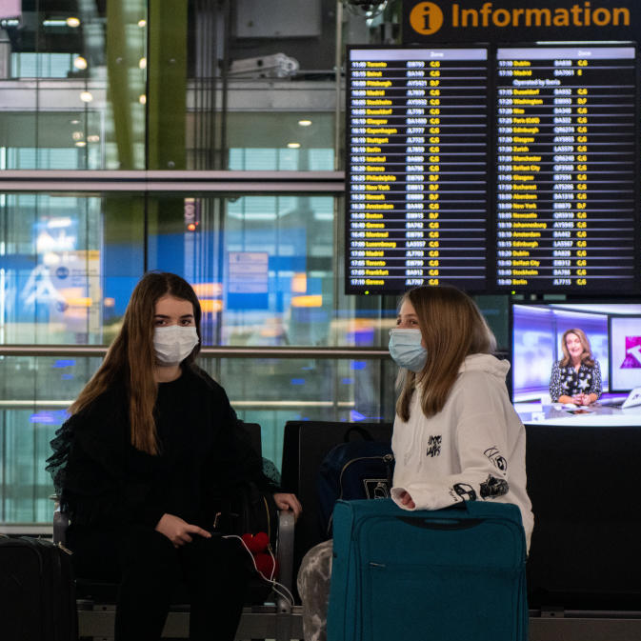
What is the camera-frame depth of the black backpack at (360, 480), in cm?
337.5
